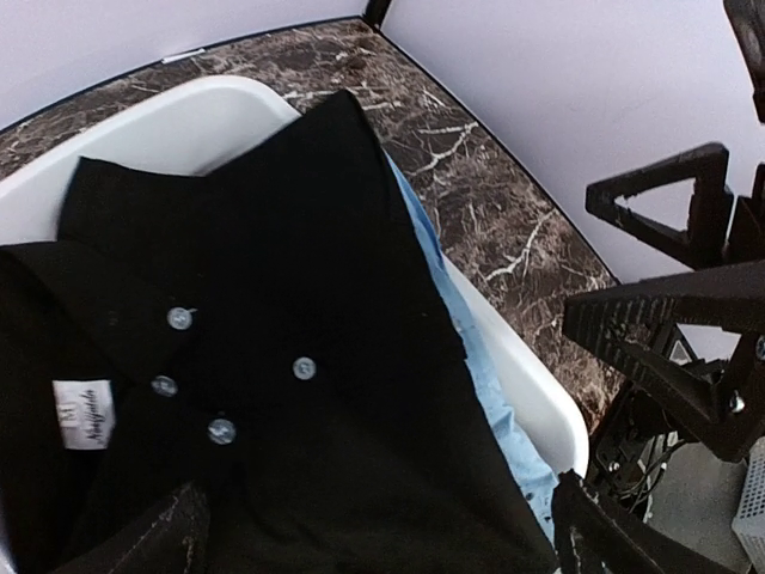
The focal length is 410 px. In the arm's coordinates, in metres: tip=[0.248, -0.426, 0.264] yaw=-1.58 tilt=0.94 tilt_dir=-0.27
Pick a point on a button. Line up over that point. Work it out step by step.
Button: at (304, 367)
Going straight down, the gripper lands at: (310, 495)
Error right in the picture ~ -0.006 m
Error up in the picture ~ 0.064 m
Picture right, in the arm's axes = (cos(yaw), sin(yaw)) = (cos(-1.58), sin(-1.58)) = (-0.009, -1.000)
Picture up, in the arm's axes = (-sin(yaw), cos(yaw)) = (1.000, -0.009)
Move = error right * picture right + error up * picture up = -0.006 * (-0.009, -1.000) + 0.064 * (1.000, -0.009) = (0.064, 0.005) m
Target = tip + move = (0.248, -0.426) + (0.064, 0.005) = (0.312, -0.421) m
Distance to move = sqrt(0.064**2 + 0.005**2) = 0.064 m
Lined up already (within 0.02 m)? 0.064 >= 0.02, so no
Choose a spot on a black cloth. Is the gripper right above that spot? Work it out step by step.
Black cloth: at (365, 466)
Going straight down, the gripper lands at: (310, 495)
Error right in the picture ~ 0.025 m
Error up in the picture ~ 0.014 m
Picture right, in the arm's axes = (cos(yaw), sin(yaw)) = (cos(-1.58), sin(-1.58)) = (-0.009, -1.000)
Picture up, in the arm's axes = (-sin(yaw), cos(yaw)) = (1.000, -0.009)
Move = error right * picture right + error up * picture up = 0.025 * (-0.009, -1.000) + 0.014 * (1.000, -0.009) = (0.014, -0.025) m
Target = tip + move = (0.248, -0.426) + (0.014, -0.025) = (0.262, -0.451) m
Distance to move = sqrt(0.014**2 + (-0.025)**2) = 0.029 m
Lined up (within 0.02 m)? 0.029 >= 0.02, so no
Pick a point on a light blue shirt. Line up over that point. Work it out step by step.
Light blue shirt: at (534, 477)
Going straight down, the gripper lands at: (310, 495)
Error right in the picture ~ 0.116 m
Error up in the picture ~ 0.003 m
Picture right, in the arm's axes = (cos(yaw), sin(yaw)) = (cos(-1.58), sin(-1.58)) = (-0.009, -1.000)
Picture up, in the arm's axes = (-sin(yaw), cos(yaw)) = (1.000, -0.009)
Move = error right * picture right + error up * picture up = 0.116 * (-0.009, -1.000) + 0.003 * (1.000, -0.009) = (0.002, -0.116) m
Target = tip + move = (0.248, -0.426) + (0.002, -0.116) = (0.250, -0.542) m
Distance to move = sqrt(0.002**2 + (-0.116)**2) = 0.116 m
Lined up already (within 0.02 m)? 0.116 >= 0.02, so no
